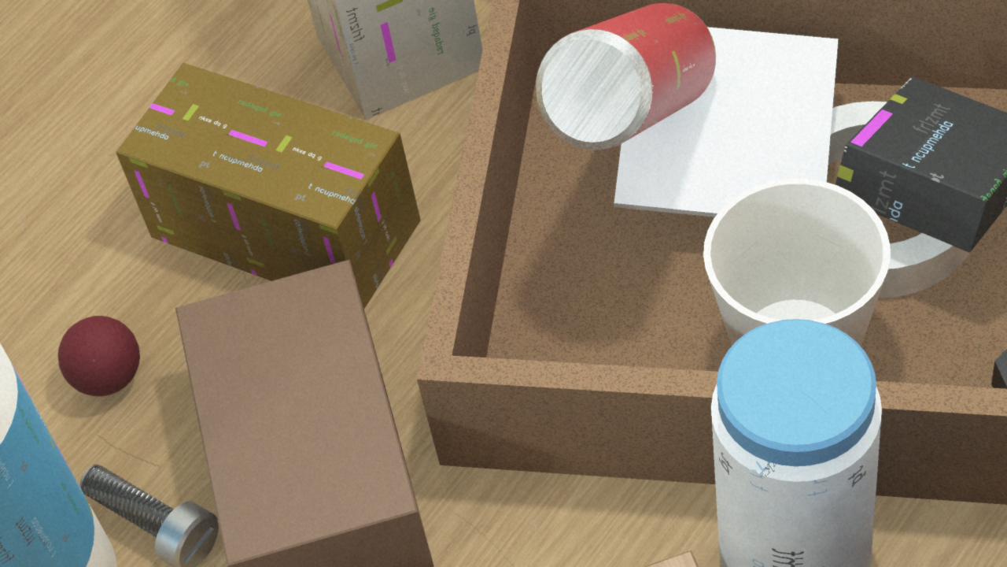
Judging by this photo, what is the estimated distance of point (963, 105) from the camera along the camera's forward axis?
3.258 feet

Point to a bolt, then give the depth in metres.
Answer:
(169, 525), 0.937 metres

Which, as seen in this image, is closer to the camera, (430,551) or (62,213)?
(430,551)

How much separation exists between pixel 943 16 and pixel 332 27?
1.037ft

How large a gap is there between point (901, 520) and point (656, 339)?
0.494 ft

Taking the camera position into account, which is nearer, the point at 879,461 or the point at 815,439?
the point at 815,439

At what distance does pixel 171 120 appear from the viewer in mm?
1025

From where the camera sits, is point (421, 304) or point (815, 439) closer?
point (815, 439)

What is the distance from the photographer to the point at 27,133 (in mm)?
1129

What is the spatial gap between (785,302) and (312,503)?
25.6cm

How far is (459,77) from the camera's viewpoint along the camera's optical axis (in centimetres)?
111.5

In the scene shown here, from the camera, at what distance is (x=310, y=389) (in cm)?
94.4

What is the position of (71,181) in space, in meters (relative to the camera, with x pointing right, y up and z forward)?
(-0.233, 0.055, 1.105)

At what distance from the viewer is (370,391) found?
939 millimetres

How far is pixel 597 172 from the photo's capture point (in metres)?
1.064

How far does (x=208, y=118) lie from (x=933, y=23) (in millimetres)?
368

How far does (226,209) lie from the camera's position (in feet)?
3.316

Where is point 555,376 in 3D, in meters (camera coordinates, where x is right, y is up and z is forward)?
(0.023, -0.041, 0.907)
